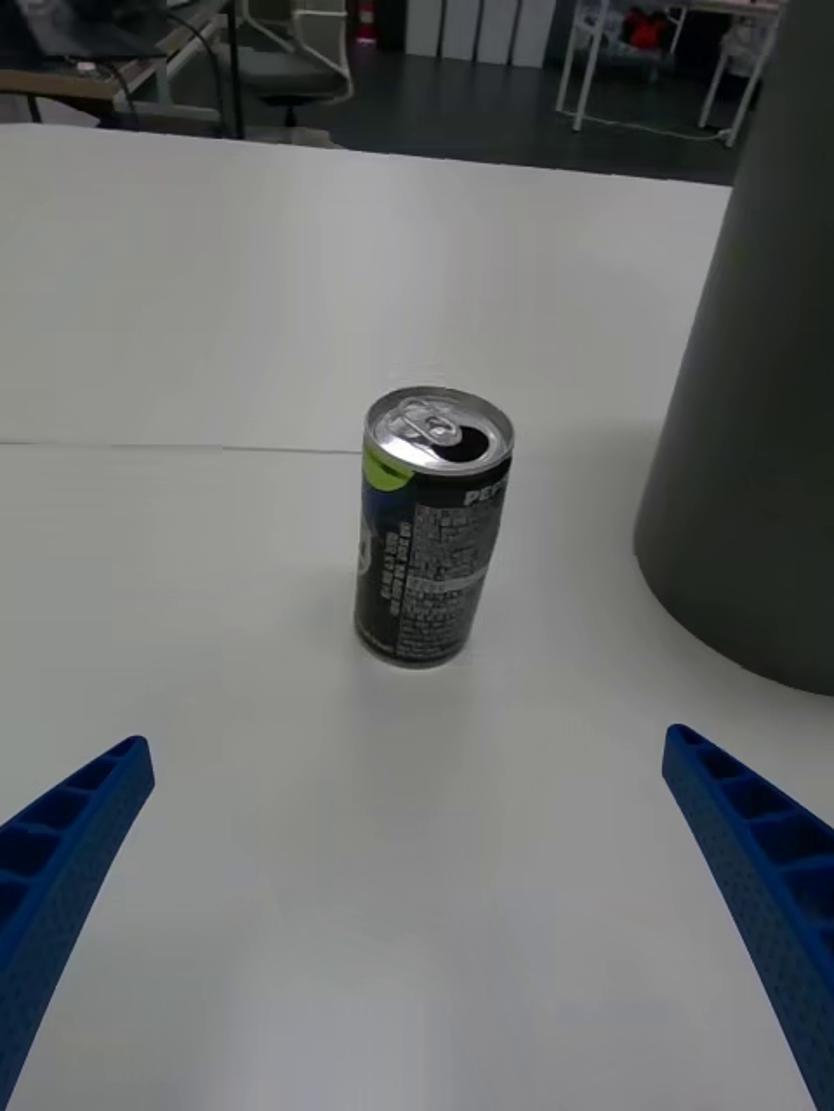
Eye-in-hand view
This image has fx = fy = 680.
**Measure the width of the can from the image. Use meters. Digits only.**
0.050

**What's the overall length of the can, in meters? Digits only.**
0.114

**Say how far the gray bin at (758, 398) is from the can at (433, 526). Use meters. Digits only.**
0.129

